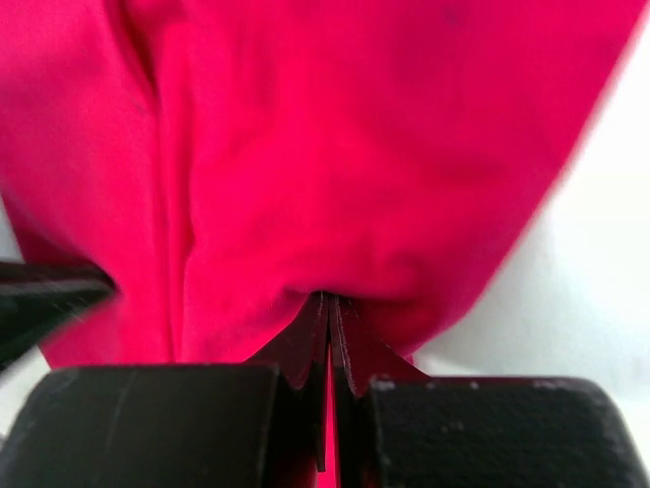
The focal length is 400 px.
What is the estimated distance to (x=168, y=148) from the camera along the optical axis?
14.4 cm

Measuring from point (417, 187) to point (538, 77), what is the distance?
4.2 cm

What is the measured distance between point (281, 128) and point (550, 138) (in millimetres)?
79

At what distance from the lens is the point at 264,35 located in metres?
0.119

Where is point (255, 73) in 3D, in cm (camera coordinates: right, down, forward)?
(-2.4, -5.5, 12.4)

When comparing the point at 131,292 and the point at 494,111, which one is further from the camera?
the point at 131,292

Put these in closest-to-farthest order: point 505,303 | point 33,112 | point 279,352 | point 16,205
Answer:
1. point 279,352
2. point 505,303
3. point 33,112
4. point 16,205

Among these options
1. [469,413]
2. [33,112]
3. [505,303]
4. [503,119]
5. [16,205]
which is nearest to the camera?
[469,413]

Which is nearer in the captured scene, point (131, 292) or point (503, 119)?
point (503, 119)

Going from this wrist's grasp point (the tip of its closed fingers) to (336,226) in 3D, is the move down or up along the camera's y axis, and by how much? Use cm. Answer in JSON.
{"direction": "up", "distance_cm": 2.6}

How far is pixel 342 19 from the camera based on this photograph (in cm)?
11.0

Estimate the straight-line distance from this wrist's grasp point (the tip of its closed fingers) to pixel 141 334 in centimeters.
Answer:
10.0

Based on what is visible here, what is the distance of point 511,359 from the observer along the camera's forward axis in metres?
0.138

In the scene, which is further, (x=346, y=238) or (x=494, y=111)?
(x=346, y=238)

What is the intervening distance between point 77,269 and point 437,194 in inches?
6.43

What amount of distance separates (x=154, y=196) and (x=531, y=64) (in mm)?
135

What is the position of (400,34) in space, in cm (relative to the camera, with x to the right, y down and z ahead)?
(1.8, -5.9, 10.8)

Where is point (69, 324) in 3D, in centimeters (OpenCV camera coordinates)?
(-12.3, 3.5, 18.5)

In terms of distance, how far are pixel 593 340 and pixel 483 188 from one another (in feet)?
0.200

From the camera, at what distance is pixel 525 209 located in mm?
116

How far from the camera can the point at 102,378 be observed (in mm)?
34

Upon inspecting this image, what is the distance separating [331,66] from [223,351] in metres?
0.113

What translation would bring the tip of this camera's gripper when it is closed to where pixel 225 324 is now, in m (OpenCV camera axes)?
(-0.040, 0.011, 0.004)

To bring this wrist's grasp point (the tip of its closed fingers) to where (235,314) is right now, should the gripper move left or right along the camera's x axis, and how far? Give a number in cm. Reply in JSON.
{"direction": "left", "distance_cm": 3.6}

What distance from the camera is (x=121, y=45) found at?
5.31 inches

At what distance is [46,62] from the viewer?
0.148 metres

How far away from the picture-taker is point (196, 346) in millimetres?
163
